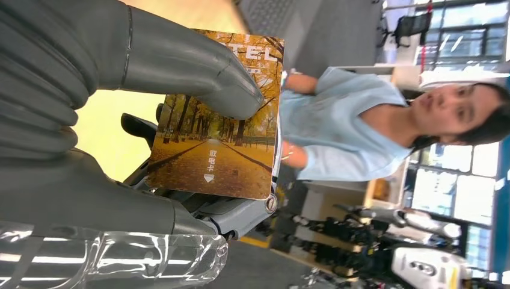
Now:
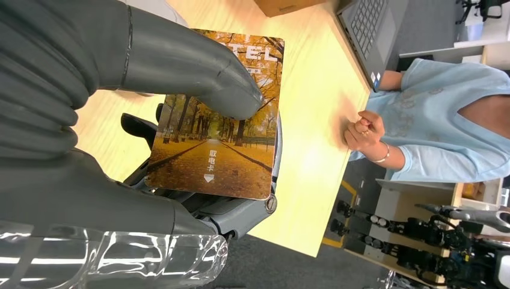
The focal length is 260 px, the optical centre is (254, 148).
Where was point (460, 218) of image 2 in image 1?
[368, 217]
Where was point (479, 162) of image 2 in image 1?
[370, 162]
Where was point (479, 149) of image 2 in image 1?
[370, 150]
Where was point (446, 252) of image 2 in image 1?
[356, 248]
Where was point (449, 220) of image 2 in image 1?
[360, 219]
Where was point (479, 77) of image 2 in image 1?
[376, 87]
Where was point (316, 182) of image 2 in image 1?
hidden
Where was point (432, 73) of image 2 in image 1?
[340, 80]
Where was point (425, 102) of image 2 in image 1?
[333, 106]
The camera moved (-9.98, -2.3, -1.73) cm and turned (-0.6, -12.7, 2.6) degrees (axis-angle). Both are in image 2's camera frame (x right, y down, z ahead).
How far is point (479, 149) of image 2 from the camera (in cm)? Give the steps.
Match in image 1: (370, 150)
Lens distortion: small
With the camera's turn undone = (370, 150) rotated by (0.6, 12.7, -2.6) degrees = (448, 140)
Shift in x = 448 - 479 = -31 px
Pixels from centre = 448 - 254 = 194 px
Depth = (focal length * move right - pixels from centre * move ahead) / shift = (260 * (-9.98) - 194 * (-1.73)) / (-31) = (-2594.8 - (-335.62)) / (-31) = -2259.18 / (-31) = 72.9 cm
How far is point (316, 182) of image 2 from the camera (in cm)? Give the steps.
Match in image 1: hidden, so can't triangulate
Depth by eye: about 51.0 cm
